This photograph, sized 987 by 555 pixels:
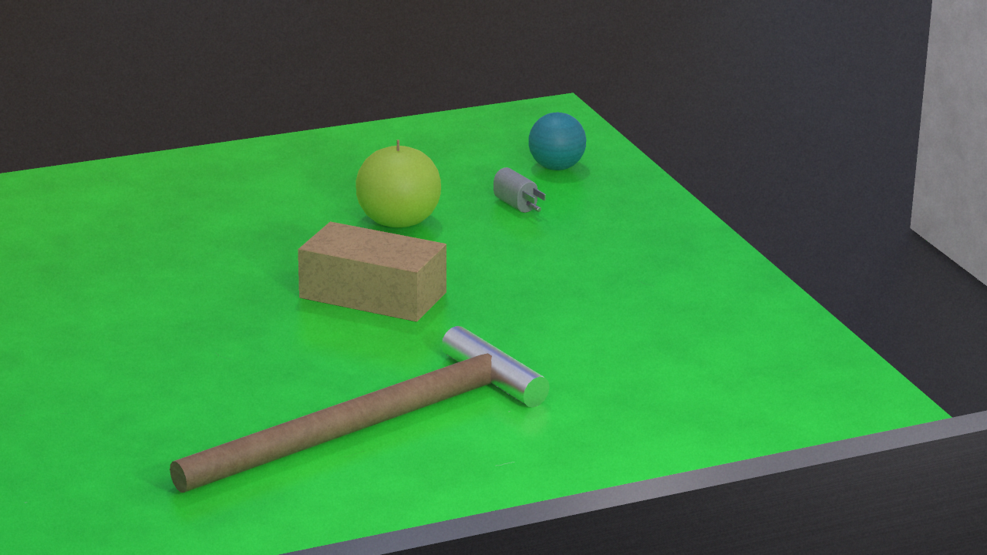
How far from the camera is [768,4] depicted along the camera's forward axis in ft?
15.784

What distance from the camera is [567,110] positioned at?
2503 mm

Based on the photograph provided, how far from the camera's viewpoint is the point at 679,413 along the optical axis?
192.7 centimetres

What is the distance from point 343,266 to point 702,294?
318 millimetres

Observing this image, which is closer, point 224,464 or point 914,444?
point 914,444

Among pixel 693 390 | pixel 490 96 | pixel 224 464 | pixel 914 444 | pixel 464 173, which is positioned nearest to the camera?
pixel 914 444

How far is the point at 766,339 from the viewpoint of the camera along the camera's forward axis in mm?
2044

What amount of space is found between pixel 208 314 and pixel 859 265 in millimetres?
1845

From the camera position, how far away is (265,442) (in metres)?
1.832

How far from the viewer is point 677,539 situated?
4.539 ft

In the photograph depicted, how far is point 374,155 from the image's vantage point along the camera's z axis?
87.34 inches

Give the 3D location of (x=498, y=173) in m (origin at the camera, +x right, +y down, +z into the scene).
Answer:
(0.005, -0.098, 2.283)

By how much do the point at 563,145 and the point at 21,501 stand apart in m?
0.741

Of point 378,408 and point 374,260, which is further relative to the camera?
point 374,260

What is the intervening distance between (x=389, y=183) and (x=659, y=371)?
349mm

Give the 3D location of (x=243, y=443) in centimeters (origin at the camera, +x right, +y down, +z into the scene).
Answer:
(-19.0, 12.6, 182.5)

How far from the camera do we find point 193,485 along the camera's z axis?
1799 mm
